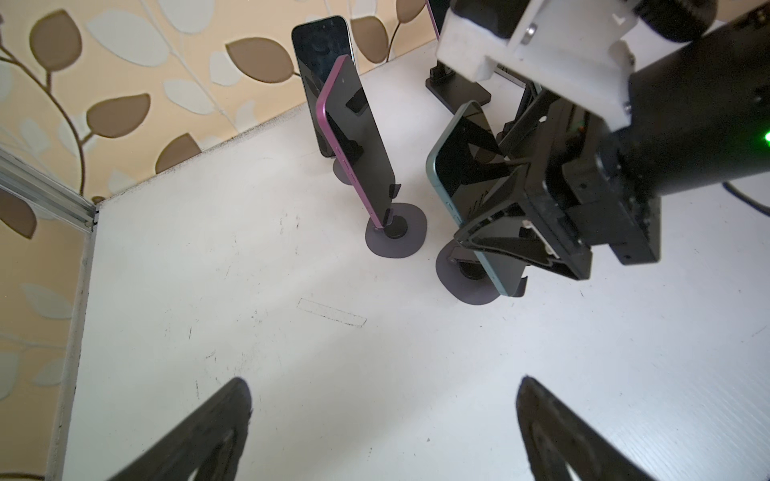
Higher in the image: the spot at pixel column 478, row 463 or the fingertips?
The fingertips

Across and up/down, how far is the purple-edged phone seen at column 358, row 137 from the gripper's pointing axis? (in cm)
2.0 cm to the left, then 5.7 cm up

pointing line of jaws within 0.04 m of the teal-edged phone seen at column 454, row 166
No

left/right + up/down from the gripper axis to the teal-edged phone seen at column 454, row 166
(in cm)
4.9 cm to the right, then 4.7 cm up

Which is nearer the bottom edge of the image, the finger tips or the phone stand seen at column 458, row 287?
The finger tips

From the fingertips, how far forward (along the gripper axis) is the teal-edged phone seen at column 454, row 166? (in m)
0.120 m

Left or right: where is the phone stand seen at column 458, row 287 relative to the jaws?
Right

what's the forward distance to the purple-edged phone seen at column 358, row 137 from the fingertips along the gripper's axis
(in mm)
188 mm

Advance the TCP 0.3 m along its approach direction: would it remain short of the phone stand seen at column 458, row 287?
No

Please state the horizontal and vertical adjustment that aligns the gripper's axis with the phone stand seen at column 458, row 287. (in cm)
8.9 cm to the right, then 9.7 cm down

